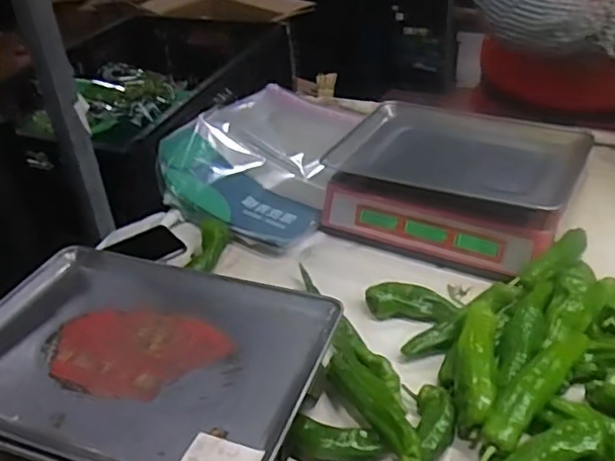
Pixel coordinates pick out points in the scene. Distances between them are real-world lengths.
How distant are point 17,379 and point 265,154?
1.917 ft

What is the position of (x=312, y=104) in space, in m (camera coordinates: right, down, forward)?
(0.008, -0.234, 1.147)

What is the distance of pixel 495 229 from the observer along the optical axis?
756 millimetres

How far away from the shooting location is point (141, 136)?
2.986ft

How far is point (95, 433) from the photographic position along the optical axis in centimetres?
50.7

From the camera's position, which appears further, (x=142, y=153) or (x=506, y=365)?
(x=142, y=153)

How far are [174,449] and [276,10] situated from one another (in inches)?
96.76

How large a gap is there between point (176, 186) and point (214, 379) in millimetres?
475

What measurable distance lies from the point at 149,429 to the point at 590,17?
0.809 m

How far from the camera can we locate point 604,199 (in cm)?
91.9

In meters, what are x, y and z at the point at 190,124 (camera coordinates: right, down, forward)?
(-0.193, -0.175, 1.020)

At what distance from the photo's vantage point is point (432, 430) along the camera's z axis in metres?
0.582

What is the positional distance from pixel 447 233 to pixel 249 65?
642mm

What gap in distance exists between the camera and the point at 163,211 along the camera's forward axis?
0.926m

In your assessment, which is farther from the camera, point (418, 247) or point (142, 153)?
point (142, 153)

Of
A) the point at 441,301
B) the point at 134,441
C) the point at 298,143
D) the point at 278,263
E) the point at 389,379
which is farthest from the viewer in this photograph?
the point at 298,143

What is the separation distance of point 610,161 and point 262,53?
688mm

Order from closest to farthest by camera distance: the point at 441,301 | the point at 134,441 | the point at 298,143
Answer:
the point at 134,441 → the point at 441,301 → the point at 298,143

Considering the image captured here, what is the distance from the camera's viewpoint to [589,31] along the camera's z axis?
2.895ft

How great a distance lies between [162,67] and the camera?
1443mm

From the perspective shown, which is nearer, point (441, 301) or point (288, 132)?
point (441, 301)

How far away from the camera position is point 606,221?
875 mm

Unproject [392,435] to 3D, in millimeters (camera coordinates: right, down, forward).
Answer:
(78, 186, 560)
